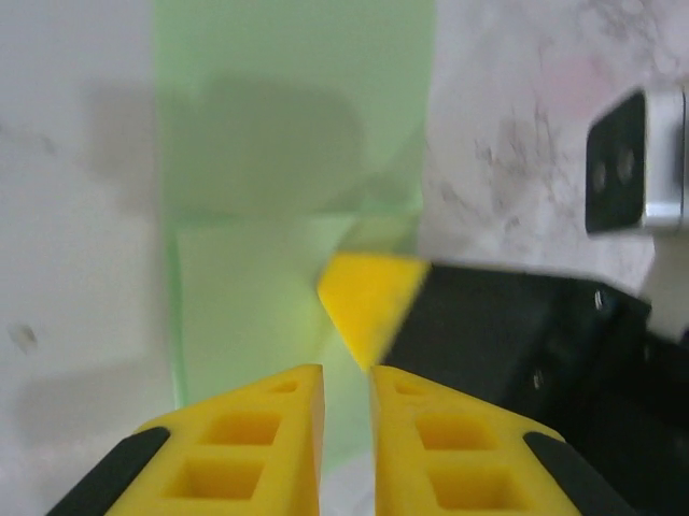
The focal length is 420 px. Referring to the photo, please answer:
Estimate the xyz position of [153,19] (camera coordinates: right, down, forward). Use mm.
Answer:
(-43, -54, 95)

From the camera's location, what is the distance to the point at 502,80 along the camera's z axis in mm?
188

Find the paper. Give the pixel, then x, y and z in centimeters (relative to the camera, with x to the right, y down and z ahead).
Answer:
[281, 160], at (-1.8, -2.8, 12.3)

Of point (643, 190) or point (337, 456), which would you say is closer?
point (643, 190)

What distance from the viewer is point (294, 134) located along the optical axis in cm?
12.4

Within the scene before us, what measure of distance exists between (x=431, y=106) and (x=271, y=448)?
0.139m

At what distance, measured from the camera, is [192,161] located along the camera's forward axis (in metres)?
0.106

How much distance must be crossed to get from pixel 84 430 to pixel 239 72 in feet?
0.320

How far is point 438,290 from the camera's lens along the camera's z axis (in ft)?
0.353

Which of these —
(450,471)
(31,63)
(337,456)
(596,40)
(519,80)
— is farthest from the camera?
(596,40)

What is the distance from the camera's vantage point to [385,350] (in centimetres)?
11.0

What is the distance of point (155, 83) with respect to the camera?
0.098m

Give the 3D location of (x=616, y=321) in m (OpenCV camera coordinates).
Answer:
(0.067, 0.016, 0.103)

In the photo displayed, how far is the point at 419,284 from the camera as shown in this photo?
10.9 cm

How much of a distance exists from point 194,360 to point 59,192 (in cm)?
5.4

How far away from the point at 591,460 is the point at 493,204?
0.424ft

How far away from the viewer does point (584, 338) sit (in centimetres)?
10.3

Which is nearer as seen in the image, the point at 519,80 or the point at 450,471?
the point at 450,471
